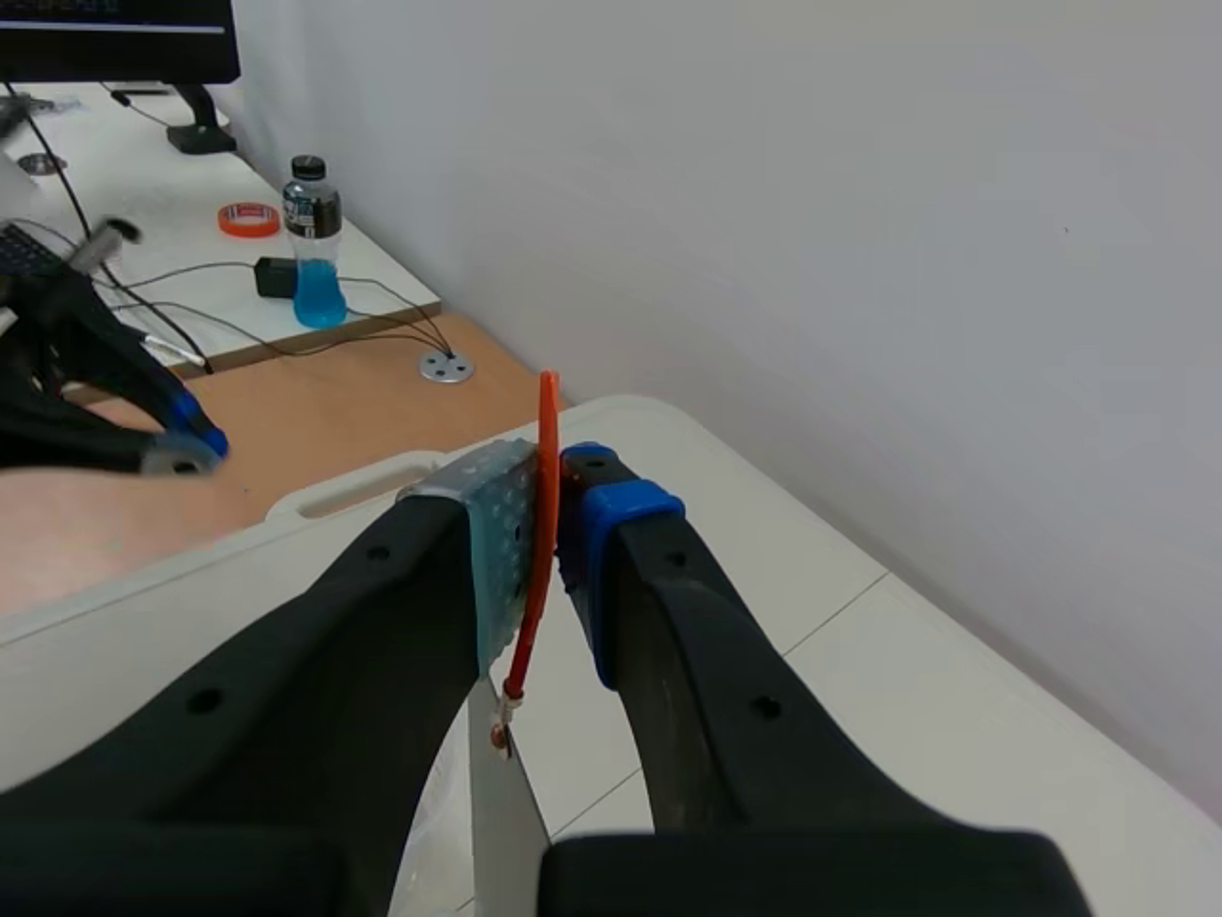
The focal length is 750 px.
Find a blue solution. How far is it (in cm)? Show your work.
Location: (319, 306)
Opposite edges: (320, 260), (320, 327)
Apparent size = 327 - 260 = 67 px
True size ~ 9.0 cm
Depth = focal length * true size / apparent size = 750 * 9.0 / 67 = 100.7 cm
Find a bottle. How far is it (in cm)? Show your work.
Location: (312, 201)
Opposite edges: (309, 155), (318, 326)
Apparent size = sqrt((318 - 309)**2 + (326 - 155)**2) = 171 px
True size ~ 22.4 cm
Depth = focal length * true size / apparent size = 750 * 22.4 / 171 = 98.2 cm
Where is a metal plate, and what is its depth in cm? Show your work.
Location: (440, 367)
Opposite edges: (419, 364), (474, 369)
Apparent size = sqrt((474 - 419)**2 + (369 - 364)**2) = 55 px
True size ~ 7.4 cm
Depth = focal length * true size / apparent size = 750 * 7.4 / 55 = 100.9 cm
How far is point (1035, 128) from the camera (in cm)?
50.4
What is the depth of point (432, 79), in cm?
97.6
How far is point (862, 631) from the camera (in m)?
0.510
